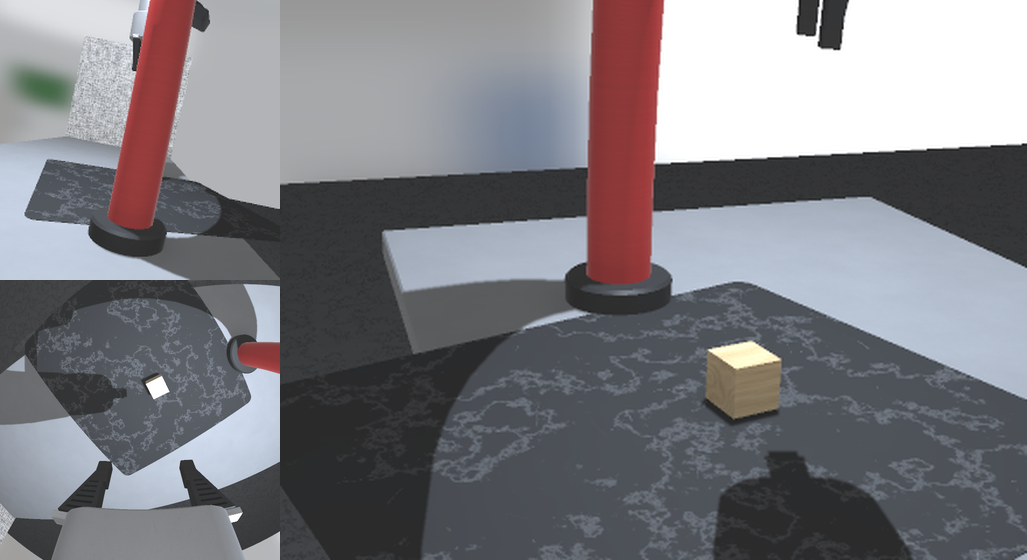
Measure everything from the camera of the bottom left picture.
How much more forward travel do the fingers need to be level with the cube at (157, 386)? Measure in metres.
0.201 metres ahead.
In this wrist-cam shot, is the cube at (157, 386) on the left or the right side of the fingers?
Right, judging by the image.
